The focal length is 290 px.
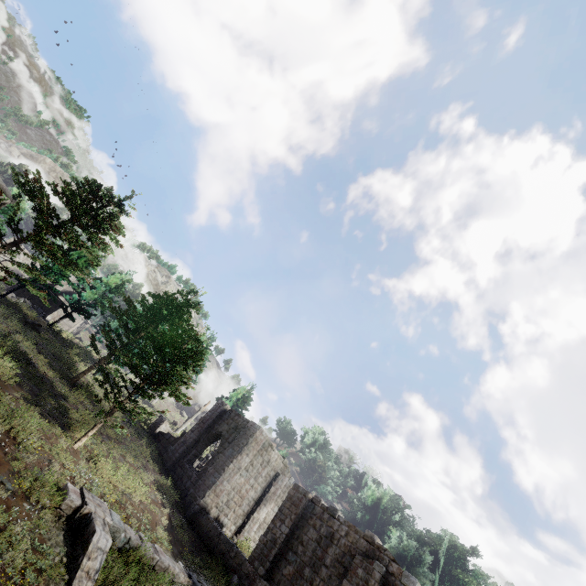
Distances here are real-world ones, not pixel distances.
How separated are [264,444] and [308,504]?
6.61 m

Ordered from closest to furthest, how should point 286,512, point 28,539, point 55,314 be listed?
point 28,539 < point 286,512 < point 55,314

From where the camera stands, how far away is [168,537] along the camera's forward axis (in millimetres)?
14297

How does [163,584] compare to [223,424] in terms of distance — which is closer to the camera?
[163,584]

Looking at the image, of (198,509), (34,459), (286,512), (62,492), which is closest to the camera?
(62,492)

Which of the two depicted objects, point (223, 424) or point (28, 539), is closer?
point (28, 539)

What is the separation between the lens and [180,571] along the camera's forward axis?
12.2 metres

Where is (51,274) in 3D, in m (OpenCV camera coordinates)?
(-23.43, -1.82, 28.45)

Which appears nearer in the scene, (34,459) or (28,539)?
(28,539)

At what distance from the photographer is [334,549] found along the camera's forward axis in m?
14.3

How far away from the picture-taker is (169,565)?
11.7 meters

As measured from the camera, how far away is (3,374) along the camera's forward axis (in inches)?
518

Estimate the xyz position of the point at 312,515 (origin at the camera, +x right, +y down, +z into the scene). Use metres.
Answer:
(1.08, 12.20, 16.09)

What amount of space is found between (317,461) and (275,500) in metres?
53.0

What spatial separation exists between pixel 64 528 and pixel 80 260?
27.7m

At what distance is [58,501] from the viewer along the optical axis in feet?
29.1

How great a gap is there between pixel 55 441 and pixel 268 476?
15.7 meters

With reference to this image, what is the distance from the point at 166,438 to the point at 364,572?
18335mm

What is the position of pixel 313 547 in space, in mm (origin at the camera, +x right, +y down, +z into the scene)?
(1042, 12852, 14820)

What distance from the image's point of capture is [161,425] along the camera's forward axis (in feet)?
85.6

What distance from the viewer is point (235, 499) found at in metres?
21.0

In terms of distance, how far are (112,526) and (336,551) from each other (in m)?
10.3

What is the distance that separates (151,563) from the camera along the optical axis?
11.3m
